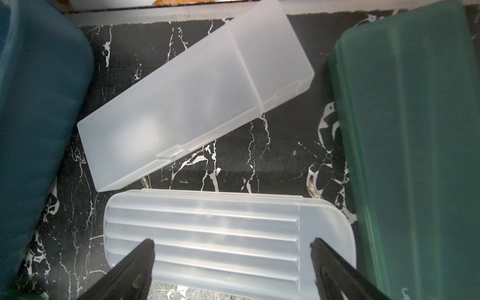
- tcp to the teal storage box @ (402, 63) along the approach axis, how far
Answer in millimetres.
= 61
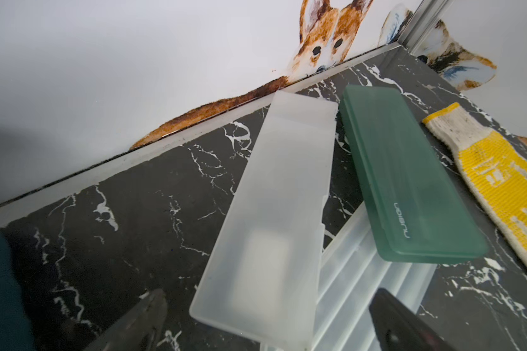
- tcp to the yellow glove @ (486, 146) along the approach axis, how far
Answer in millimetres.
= 217
